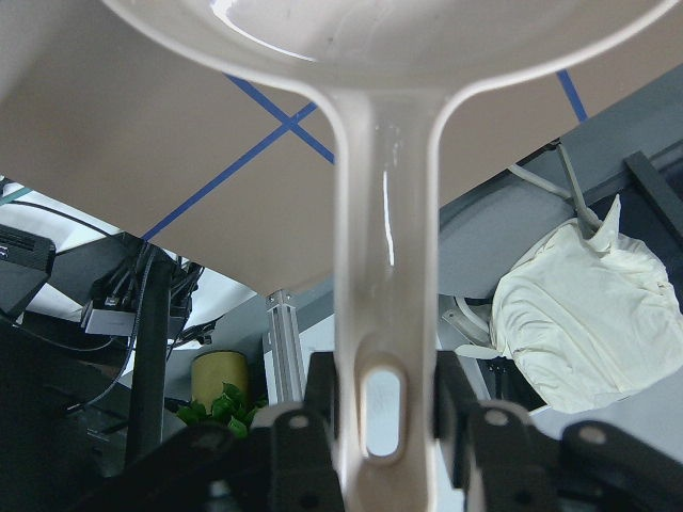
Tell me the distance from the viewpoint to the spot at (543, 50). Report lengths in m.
Approx. 0.170 metres.
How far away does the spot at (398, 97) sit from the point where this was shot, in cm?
Approx. 15.3 centimetres.
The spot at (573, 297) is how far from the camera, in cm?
Approx. 149.5 centimetres.
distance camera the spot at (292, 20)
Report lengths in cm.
Approx. 19.0 centimetres.
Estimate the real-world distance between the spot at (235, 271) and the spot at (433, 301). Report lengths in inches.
Approx. 21.8 inches.
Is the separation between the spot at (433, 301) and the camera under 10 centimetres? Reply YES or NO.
NO.
